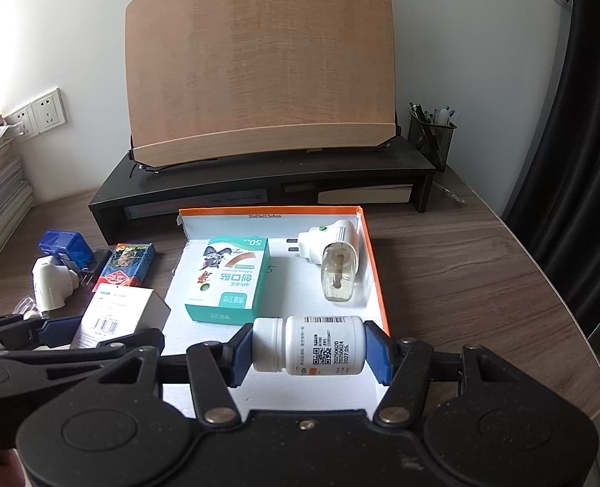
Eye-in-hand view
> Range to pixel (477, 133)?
About 0.577 metres from the camera.
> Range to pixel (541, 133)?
About 0.551 metres from the camera.
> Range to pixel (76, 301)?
About 0.305 metres from the camera.
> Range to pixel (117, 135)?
About 0.480 metres from the camera.
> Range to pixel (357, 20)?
About 0.329 metres from the camera.
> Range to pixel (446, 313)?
About 0.288 metres from the camera.
